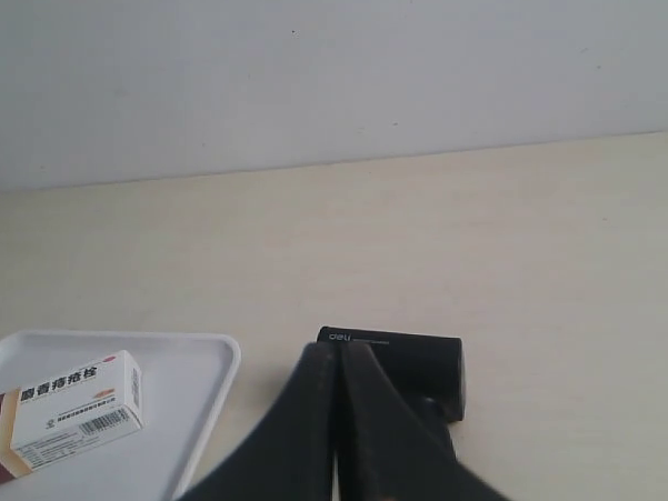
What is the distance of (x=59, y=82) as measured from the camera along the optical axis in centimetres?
65.7

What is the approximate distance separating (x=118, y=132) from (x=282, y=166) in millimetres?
213

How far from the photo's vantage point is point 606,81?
54.1cm

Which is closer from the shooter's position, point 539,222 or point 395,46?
point 539,222

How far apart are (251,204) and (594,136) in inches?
15.04

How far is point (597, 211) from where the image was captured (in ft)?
1.634

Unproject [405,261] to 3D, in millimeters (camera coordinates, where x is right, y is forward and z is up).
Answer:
(65, 502, -10)

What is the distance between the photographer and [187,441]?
40.5 centimetres

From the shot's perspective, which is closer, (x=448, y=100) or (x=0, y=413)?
(x=0, y=413)

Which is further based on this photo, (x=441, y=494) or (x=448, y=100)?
(x=448, y=100)

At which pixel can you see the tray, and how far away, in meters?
(208, 398), 0.429 meters

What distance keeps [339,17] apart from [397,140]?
153 mm

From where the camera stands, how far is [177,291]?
0.542 metres

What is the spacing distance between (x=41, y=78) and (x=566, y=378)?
64.9 centimetres

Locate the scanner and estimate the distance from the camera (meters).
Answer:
[419,364], 0.335 meters

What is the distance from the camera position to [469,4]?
51.2 cm

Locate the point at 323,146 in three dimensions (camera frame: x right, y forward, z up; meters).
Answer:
(-0.012, 0.652, 0.125)

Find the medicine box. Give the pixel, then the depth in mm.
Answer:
[75, 417], 402 mm

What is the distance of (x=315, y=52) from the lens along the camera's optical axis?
57.2 cm

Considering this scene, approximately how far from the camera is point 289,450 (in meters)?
0.077
